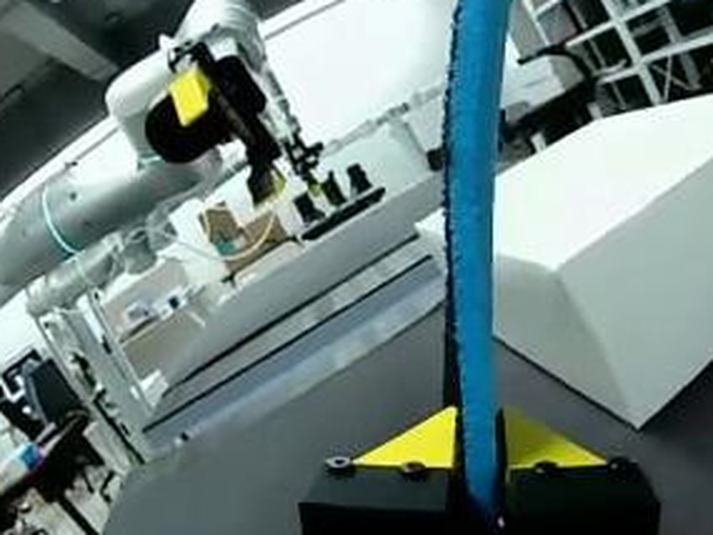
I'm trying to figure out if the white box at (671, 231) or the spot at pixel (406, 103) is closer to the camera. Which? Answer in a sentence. The nearer one is the white box at (671, 231).
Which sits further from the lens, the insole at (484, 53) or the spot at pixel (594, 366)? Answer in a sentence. The more distant is the spot at pixel (594, 366).
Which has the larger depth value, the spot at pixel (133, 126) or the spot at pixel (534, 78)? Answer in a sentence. My answer is the spot at pixel (534, 78).
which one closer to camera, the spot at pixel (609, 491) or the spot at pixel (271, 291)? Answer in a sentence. That's the spot at pixel (609, 491).
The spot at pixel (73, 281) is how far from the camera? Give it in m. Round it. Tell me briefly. Depth: 1.67 metres.
